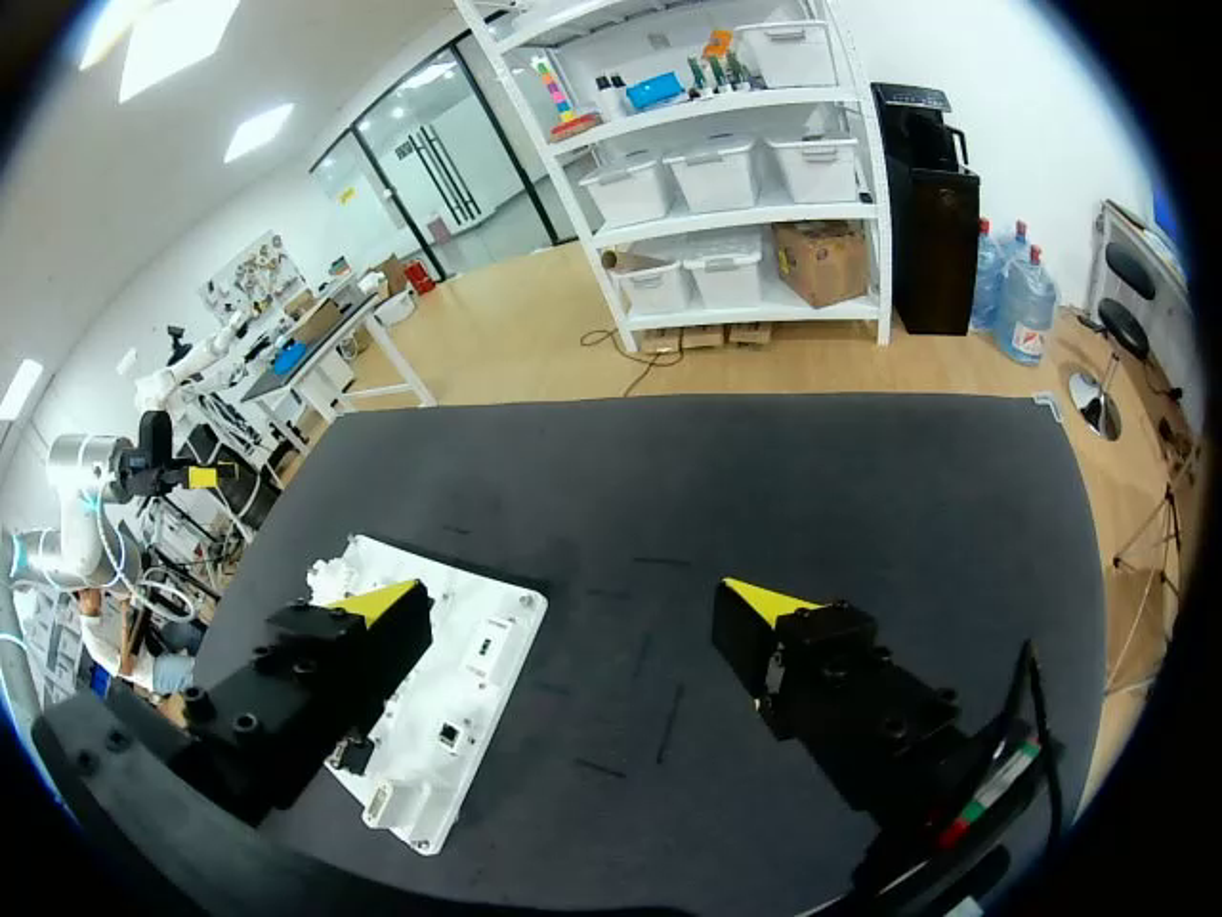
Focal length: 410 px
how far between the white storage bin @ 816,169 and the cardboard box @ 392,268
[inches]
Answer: about 143.8 inches
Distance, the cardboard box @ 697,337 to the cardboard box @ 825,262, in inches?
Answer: about 23.5 inches
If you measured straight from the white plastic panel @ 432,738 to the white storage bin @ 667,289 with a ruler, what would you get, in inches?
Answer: about 61.0 inches
